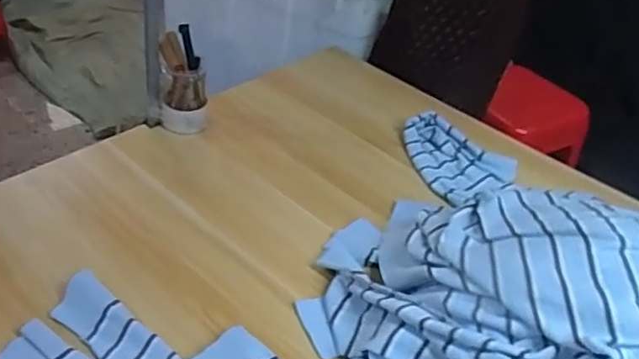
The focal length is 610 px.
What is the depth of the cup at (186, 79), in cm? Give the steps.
Endpoints: (183, 23), (184, 134)
Physical size ≈ 18.9 cm
Size in the image = sqrt((184 - 183)^2 + (134 - 23)^2) = 111 px
Depth = focal length * physical size / size in the image = 610 * 18.9 / 111 = 103.9 cm
